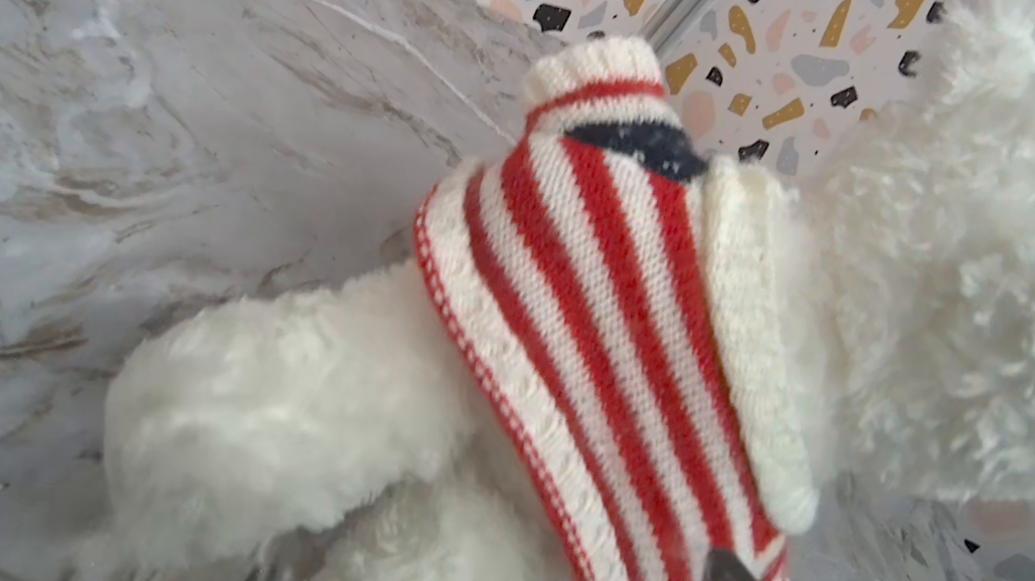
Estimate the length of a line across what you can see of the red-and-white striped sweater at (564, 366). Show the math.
Actual size ~ 6.1 cm
Endpoints: (477, 385), (715, 335)
Size in pixels = sqrt((715 - 477)**2 + (385 - 335)**2) = 243 px
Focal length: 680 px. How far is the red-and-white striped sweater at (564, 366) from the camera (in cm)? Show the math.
Depth = focal length * actual size / size in pixels = 680 * 6.1 / 243 = 17.1 cm
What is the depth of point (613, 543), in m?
0.168
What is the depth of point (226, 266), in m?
0.302
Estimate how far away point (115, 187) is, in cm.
29.4
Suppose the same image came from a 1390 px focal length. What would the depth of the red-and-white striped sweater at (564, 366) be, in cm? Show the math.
Depth = focal length * actual size / size in pixels = 1390 * 6.1 / 243 = 34.9 cm
